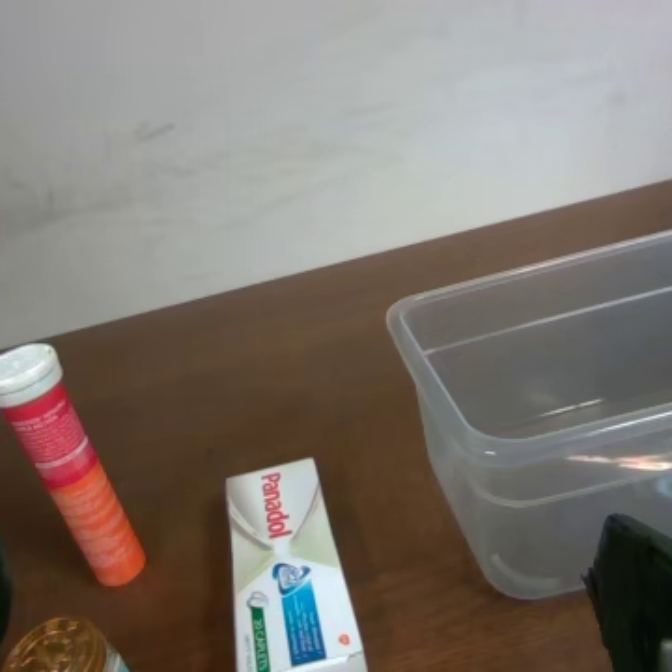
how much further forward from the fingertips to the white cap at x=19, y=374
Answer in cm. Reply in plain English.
To be level with the white cap at x=19, y=374, the gripper must still advance 15.0 centimetres.

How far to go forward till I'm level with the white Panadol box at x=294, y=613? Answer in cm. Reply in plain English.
The remaining forward travel before the fingers are even with the white Panadol box is 10.7 centimetres.

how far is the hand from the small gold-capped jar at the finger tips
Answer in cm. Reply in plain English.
The gap from the gripper tips to the small gold-capped jar is around 18.6 centimetres.

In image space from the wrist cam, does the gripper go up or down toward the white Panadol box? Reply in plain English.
In the wrist camera image, pointing straight at the white Panadol box requires the gripper to move down.

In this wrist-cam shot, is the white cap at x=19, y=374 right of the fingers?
No

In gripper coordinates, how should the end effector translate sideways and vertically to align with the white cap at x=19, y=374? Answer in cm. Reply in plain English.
Aligning the claw with the white cap at x=19, y=374 in the gripper's own frame takes 11.9 centimetres to the left and 5.3 centimetres down.

